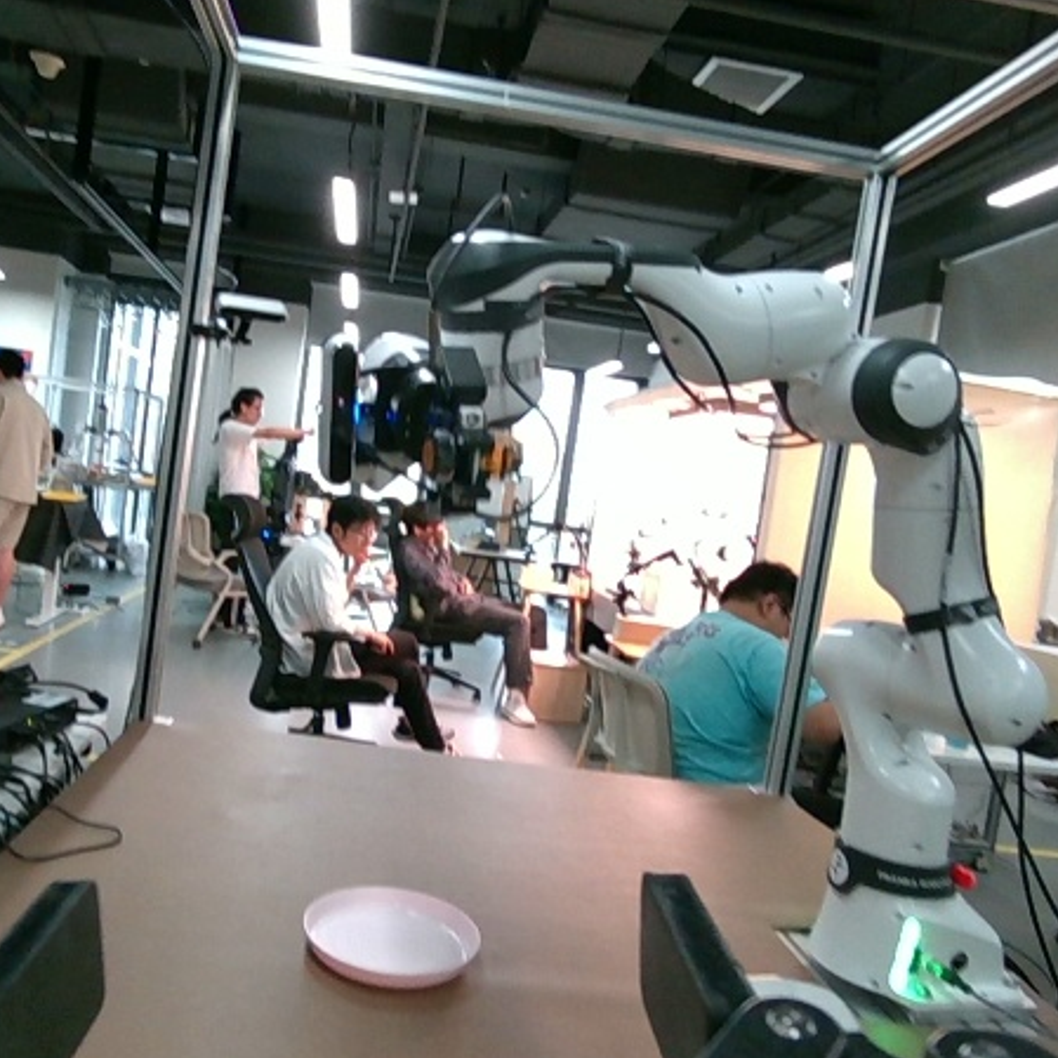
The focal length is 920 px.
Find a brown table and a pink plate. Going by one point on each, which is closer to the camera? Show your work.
Brown table: pixel (215, 844), depth ≈ 111.3 cm
Pink plate: pixel (392, 934), depth ≈ 94.4 cm
Depths: 94.4 < 111.3
Answer: pink plate
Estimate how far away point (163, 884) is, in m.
0.99
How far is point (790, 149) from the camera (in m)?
1.56
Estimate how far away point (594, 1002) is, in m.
0.89
